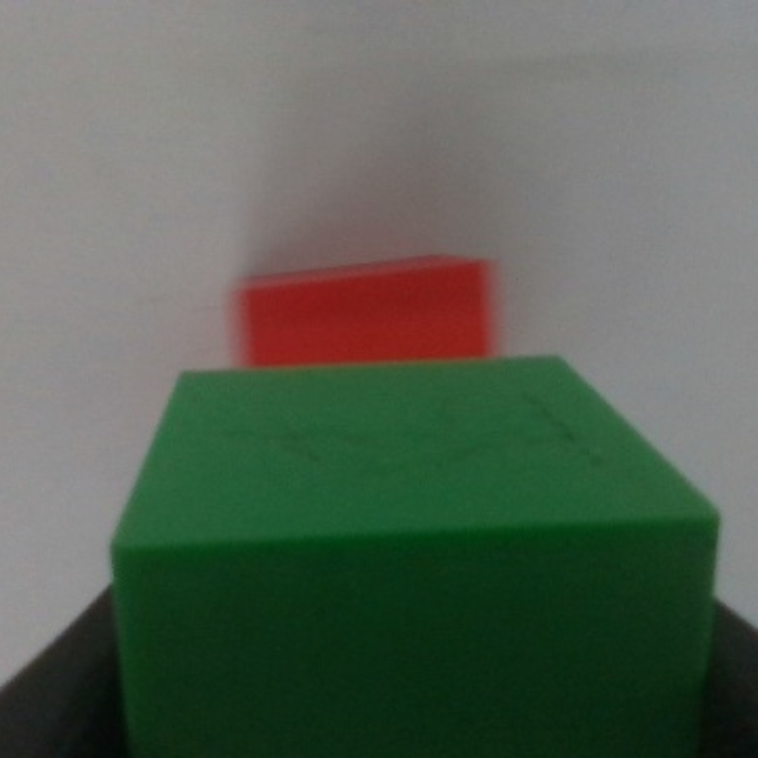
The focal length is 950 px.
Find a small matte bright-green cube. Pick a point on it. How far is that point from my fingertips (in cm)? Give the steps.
Where the fingertips would meet: pixel (404, 612), depth ≈ 11.9 cm
Small matte bright-green cube: pixel (415, 550), depth ≈ 8.8 cm
Ahead = object depth - fingertip depth = 8.8 - 11.9 = -3.1 cm
Right of the fingertips ≈ 0.0 cm
Down from the fingertips ≈ -1.3 cm
Distance = √(ahead² + right² + down²) = √((-3.1)² + 0.0² + (-1.3)²) = 3.4 cm
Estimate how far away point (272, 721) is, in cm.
9.1
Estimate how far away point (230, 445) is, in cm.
11.0
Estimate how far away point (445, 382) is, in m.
0.14
